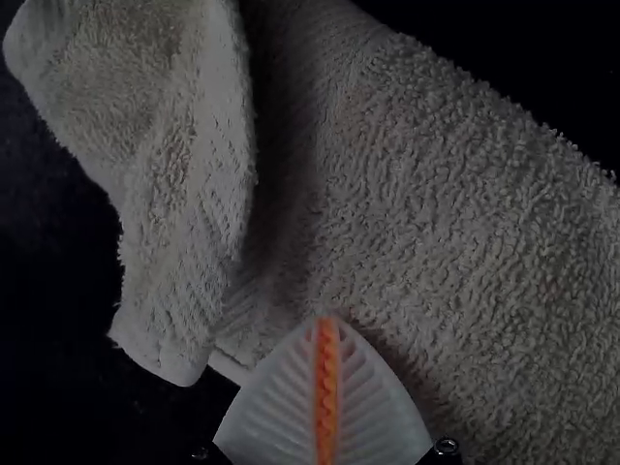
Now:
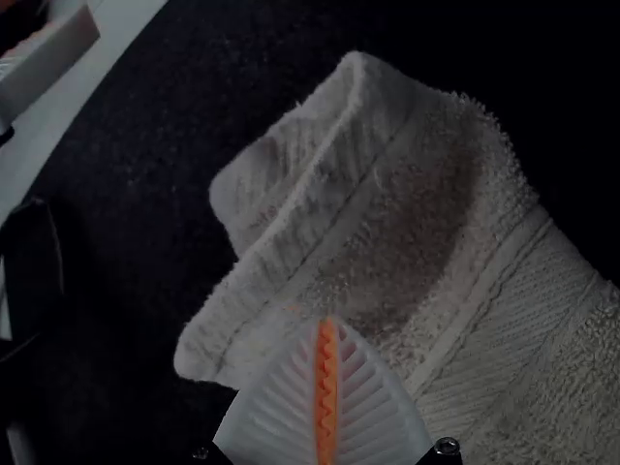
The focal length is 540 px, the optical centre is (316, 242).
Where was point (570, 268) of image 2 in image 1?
[350, 20]
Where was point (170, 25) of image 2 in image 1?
out of view
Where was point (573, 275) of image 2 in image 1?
[355, 25]
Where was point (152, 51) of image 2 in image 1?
out of view
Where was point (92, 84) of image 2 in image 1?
out of view
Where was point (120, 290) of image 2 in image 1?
out of view
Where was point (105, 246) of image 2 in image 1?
out of view
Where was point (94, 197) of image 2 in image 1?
out of view
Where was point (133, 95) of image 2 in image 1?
out of view
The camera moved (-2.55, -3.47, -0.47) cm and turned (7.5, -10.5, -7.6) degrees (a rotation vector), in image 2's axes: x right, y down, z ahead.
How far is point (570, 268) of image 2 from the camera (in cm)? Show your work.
In image 1: (350, 20)
Lens distortion: too large to triangulate
Estimated depth ≈ 10.6 cm
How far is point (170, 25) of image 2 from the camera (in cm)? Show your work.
In image 1: out of view, so can't triangulate
Estimated depth ≈ 33.5 cm
